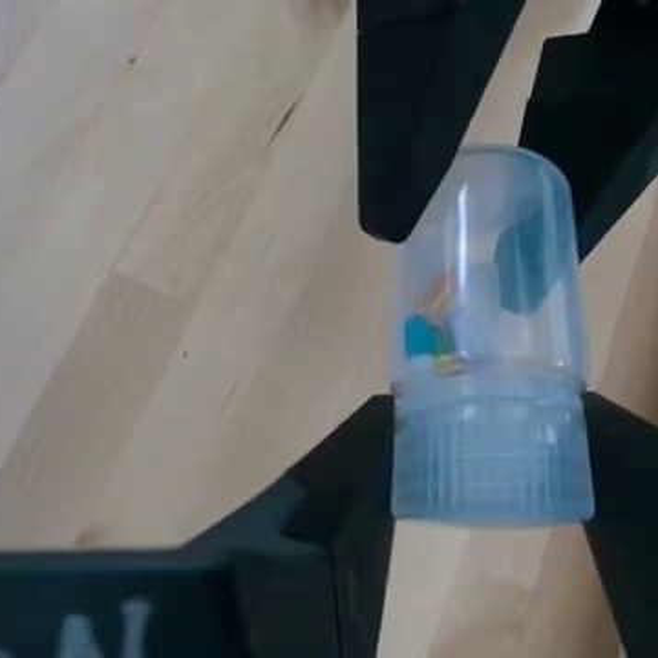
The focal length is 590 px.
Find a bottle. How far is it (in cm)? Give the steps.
Location: (488, 335)
Edge pixels: (395, 335), (585, 335)
Size in pixels = 585 - 395 = 190 px
True size: about 3.2 cm
Depth = focal length * true size / size in pixels = 590 * 3.2 / 190 = 9.9 cm
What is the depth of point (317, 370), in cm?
32.7
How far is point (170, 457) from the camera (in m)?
0.30
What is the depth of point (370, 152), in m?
0.10
